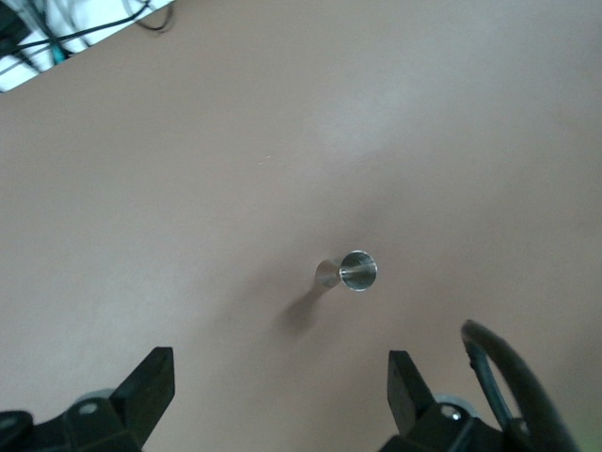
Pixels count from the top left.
Is the jigger right of the gripper or left of it? Answer: right
Going 49 centimeters along the direction the fingers point: short of the jigger still? Yes or no? Answer: no
